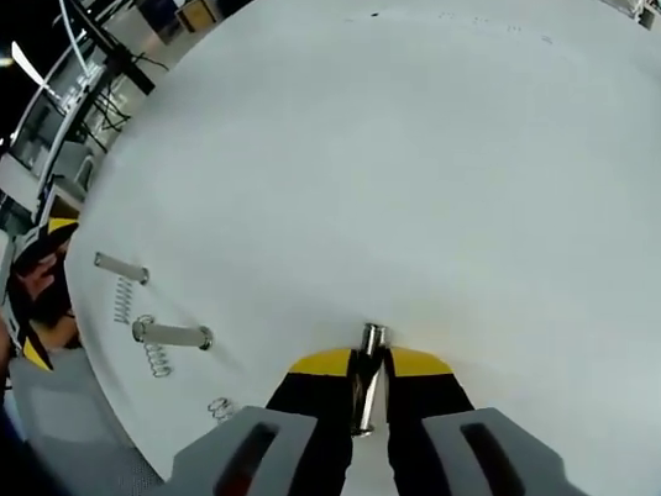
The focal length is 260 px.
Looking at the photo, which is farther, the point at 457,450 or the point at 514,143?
the point at 514,143

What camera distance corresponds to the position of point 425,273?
125 mm

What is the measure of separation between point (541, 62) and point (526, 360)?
0.262 m

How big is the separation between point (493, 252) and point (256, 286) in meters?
0.135

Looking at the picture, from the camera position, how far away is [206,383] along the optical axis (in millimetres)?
145

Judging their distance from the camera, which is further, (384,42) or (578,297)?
(384,42)

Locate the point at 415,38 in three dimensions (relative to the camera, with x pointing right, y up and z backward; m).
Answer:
(0.078, 0.210, -0.190)

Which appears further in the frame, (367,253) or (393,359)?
(367,253)

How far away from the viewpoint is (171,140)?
260 millimetres

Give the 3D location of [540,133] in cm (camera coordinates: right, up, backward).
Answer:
(14.1, 7.8, -12.3)

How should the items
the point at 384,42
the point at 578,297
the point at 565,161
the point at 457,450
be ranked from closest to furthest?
the point at 457,450 < the point at 578,297 < the point at 565,161 < the point at 384,42

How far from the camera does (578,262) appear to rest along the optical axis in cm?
9.5

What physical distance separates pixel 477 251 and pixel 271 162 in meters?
0.150

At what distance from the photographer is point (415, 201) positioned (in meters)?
0.138

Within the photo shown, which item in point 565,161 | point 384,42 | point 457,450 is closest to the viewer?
point 457,450

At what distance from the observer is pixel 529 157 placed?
0.400ft

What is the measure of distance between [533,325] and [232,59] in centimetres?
44.5

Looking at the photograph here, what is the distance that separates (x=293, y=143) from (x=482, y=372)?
0.189 metres

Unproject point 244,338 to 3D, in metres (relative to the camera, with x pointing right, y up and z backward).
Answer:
(-0.053, -0.055, -0.146)

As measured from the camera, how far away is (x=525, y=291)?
0.104m

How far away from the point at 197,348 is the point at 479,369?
173 mm

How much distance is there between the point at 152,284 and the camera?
190 millimetres

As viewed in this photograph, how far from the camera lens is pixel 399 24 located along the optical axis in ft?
0.684
